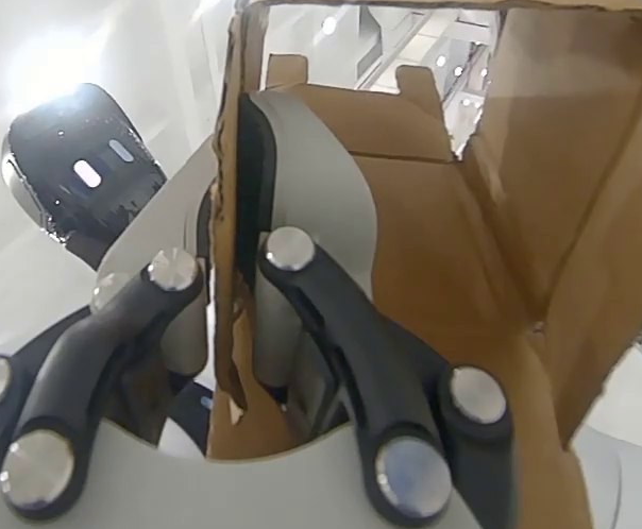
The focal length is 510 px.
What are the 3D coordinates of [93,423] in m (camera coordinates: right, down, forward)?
(-0.028, 0.021, 0.069)

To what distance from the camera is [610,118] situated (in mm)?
114

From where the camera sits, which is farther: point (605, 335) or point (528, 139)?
point (528, 139)

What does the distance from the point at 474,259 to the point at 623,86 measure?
0.228 ft

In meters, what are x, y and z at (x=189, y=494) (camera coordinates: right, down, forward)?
(-0.014, 0.026, 0.065)

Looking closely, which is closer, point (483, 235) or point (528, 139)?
point (528, 139)

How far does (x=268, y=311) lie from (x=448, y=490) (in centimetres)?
3.7

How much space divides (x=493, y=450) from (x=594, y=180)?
0.074 m

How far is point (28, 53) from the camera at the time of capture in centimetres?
329.9

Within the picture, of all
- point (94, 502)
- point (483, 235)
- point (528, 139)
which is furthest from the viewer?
point (483, 235)

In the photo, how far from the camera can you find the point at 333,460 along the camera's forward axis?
7.1cm

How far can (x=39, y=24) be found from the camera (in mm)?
3250

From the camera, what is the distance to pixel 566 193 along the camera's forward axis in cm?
13.3

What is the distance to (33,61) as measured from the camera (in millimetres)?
3349

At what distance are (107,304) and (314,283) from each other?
0.034 m

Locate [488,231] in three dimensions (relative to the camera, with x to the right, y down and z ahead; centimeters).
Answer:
(5.4, -1.2, 17.2)

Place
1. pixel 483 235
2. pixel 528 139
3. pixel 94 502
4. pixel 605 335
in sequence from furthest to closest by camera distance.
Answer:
pixel 483 235, pixel 528 139, pixel 605 335, pixel 94 502

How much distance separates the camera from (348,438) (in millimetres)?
74

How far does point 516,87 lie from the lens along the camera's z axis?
0.152 metres

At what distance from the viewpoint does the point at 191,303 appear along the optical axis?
8.7cm

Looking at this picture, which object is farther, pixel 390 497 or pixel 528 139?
pixel 528 139

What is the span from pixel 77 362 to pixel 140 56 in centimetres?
454.3
